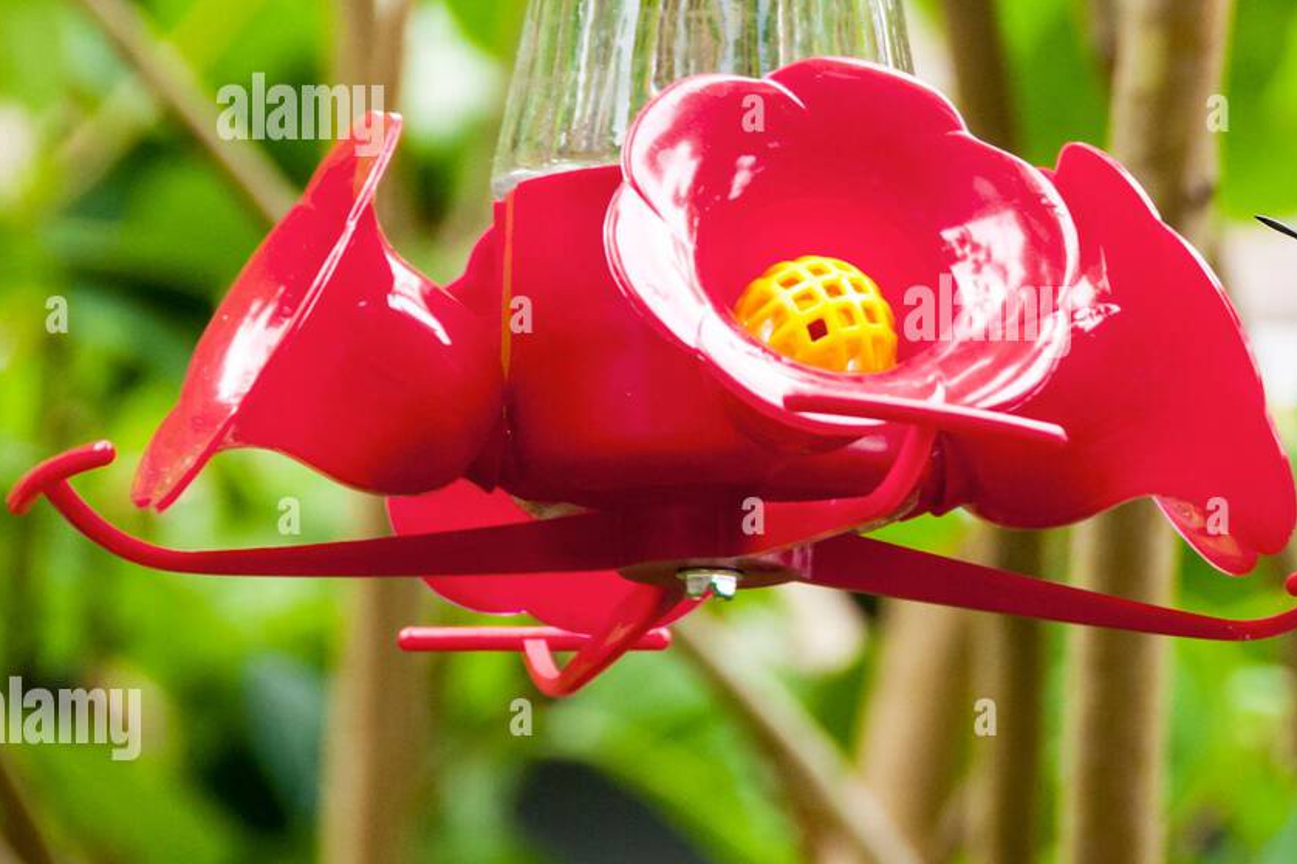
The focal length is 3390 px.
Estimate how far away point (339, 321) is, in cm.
41.8
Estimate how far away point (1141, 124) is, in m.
0.551
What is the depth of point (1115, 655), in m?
0.585
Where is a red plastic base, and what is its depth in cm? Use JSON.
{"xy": [663, 564], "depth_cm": 42.7}
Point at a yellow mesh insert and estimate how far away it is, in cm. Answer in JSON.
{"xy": [821, 315], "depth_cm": 42.3}
